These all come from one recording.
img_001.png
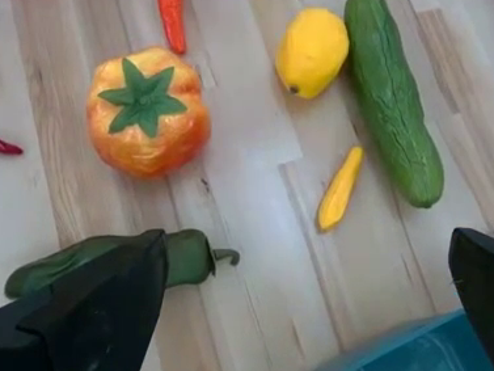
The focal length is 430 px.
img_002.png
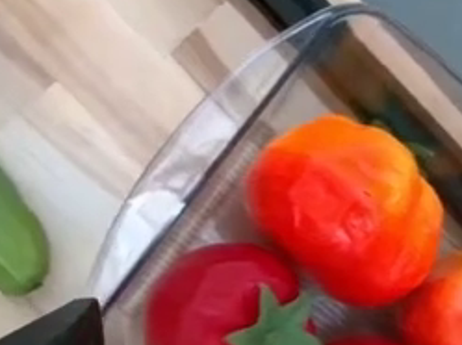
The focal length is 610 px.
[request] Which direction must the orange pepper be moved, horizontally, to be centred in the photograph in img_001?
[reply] right
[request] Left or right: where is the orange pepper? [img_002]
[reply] right
